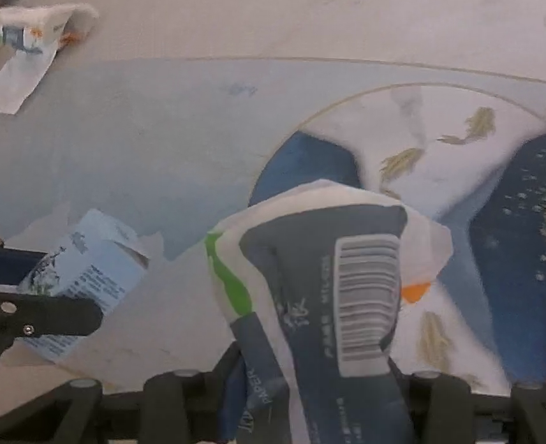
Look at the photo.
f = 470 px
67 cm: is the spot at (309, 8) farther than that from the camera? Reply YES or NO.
NO.
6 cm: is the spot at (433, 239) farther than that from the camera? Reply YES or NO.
YES.
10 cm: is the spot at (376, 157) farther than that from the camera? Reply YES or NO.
YES.
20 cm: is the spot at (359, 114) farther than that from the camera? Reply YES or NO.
YES.
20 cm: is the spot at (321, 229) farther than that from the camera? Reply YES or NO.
NO.
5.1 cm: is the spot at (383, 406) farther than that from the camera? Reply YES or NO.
YES.
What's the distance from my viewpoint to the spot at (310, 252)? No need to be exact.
10 cm.
